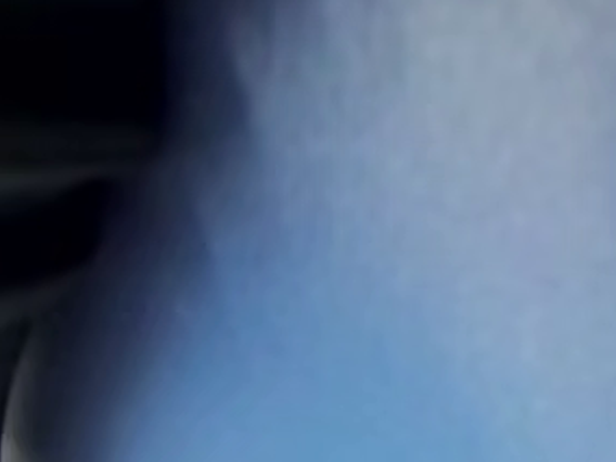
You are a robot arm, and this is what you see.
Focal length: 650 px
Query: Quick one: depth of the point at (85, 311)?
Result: Approximately 8.3 cm.
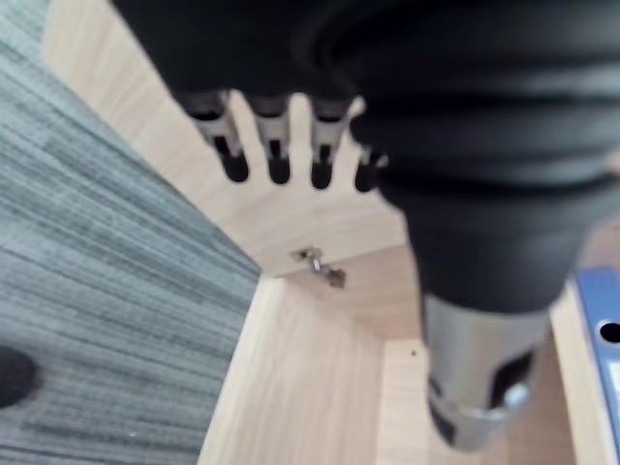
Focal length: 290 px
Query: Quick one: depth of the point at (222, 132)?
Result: Approximately 12.6 cm.
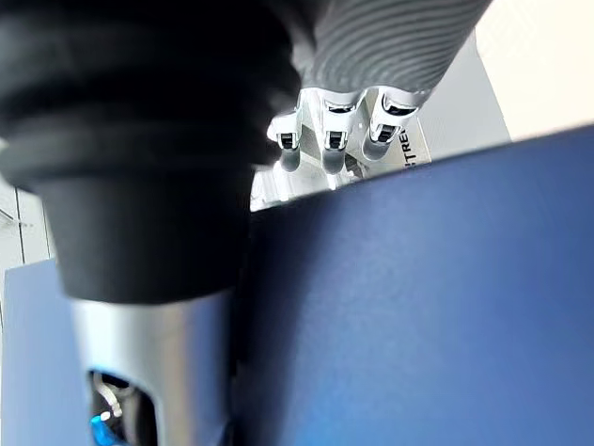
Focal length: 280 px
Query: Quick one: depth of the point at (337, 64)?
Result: Approximately 9.0 cm.
